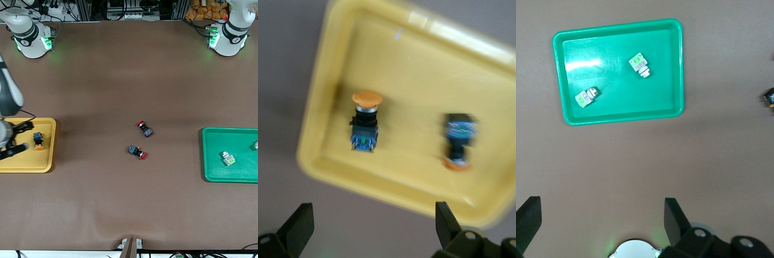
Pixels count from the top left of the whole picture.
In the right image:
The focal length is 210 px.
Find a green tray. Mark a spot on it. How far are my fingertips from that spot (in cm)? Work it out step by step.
Where the fingertips would meet: at (602, 210), depth ≈ 16.4 cm
Green tray: at (620, 112), depth ≈ 61.1 cm
Ahead = object depth − fingertip depth = 61.1 − 16.4 = 44.7 cm
Right of the fingertips ≈ 2.2 cm
Down from the fingertips ≈ -11.5 cm
Straight-line distance = √(ahead² + right² + down²) = √(44.7² + 2.2² + (-11.5)²) = 46.2 cm
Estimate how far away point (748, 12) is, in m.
0.54
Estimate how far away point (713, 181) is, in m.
0.66
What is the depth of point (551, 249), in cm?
74.2
